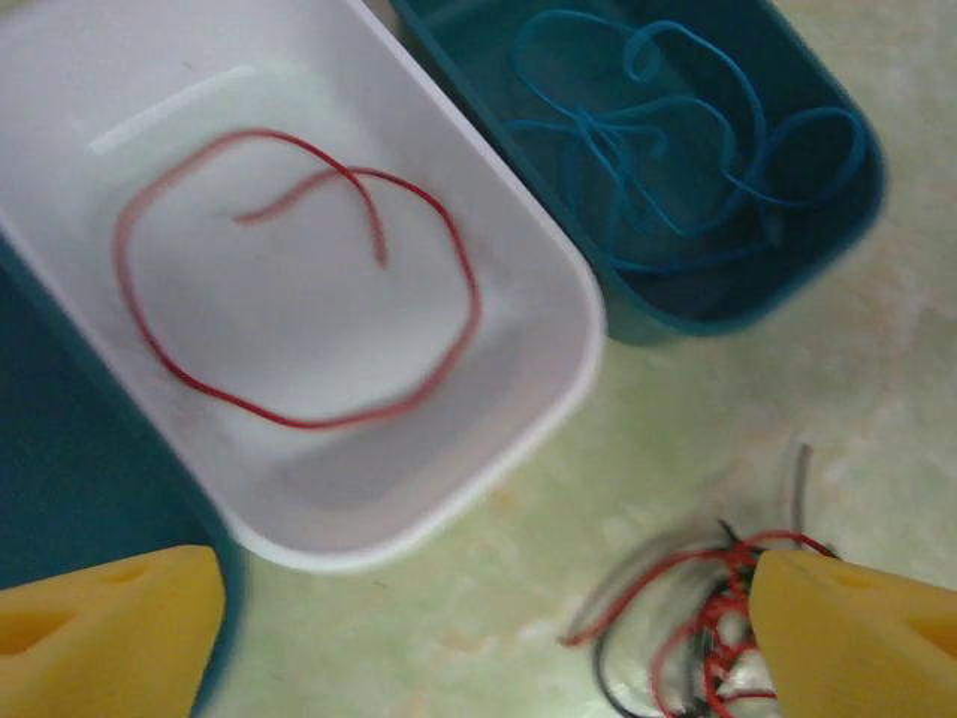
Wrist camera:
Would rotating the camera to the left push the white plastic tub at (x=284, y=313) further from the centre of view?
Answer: no
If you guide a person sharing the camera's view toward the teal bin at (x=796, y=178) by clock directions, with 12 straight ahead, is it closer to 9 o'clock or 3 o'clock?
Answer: 3 o'clock
